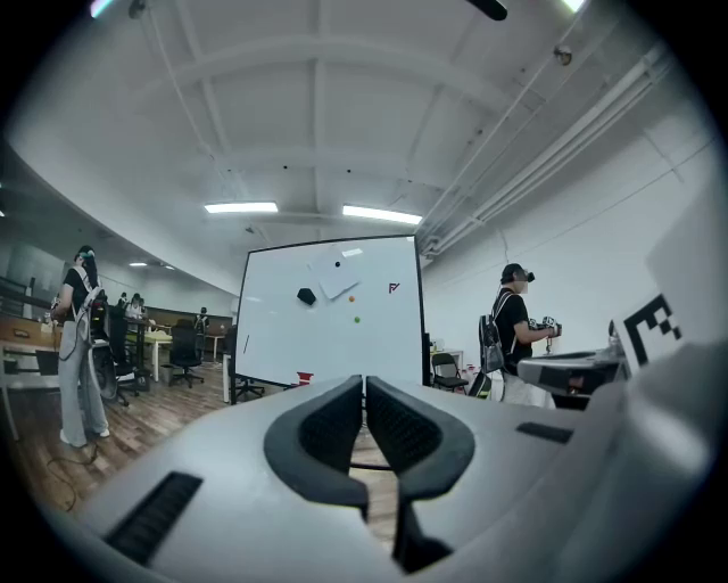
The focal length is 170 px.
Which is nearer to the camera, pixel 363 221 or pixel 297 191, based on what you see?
pixel 297 191

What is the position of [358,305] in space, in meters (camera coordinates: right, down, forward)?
(-0.028, 0.080, 0.936)

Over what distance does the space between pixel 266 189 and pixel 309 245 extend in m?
2.937

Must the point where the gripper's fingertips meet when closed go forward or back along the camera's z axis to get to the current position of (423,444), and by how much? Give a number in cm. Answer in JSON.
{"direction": "back", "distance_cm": 5.5}

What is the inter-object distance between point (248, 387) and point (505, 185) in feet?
16.389

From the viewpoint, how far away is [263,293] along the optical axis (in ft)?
3.468

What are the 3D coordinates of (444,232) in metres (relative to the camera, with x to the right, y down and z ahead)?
(1.749, -1.274, 3.440)

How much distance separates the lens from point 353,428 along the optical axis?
3.50 inches

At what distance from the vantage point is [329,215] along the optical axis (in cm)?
344.2

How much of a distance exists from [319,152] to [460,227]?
2.650 meters

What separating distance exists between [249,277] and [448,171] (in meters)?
3.362

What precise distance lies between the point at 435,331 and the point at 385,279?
3.660 metres

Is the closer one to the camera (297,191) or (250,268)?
(250,268)

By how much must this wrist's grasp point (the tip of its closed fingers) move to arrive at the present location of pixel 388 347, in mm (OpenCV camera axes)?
(119, 240, 747)

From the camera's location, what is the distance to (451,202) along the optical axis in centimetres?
297.7

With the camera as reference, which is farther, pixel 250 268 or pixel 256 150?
pixel 256 150

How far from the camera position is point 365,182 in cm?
288.7

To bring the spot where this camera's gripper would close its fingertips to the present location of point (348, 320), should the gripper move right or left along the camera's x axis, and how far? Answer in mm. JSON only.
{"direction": "left", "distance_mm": 91}

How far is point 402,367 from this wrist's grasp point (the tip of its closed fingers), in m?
0.808

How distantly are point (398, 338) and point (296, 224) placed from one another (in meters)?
3.728

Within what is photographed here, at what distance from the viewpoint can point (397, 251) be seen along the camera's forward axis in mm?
981

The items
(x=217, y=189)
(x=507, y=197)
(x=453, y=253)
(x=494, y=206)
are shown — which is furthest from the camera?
(x=453, y=253)

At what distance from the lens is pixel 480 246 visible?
2.857m

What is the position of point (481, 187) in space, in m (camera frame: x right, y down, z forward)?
(2.116, -1.869, 2.451)

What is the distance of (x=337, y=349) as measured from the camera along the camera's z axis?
0.895 metres

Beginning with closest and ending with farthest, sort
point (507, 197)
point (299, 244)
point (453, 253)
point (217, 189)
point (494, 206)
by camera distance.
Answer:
point (299, 244)
point (507, 197)
point (494, 206)
point (217, 189)
point (453, 253)

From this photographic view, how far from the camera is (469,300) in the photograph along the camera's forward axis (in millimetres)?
3096
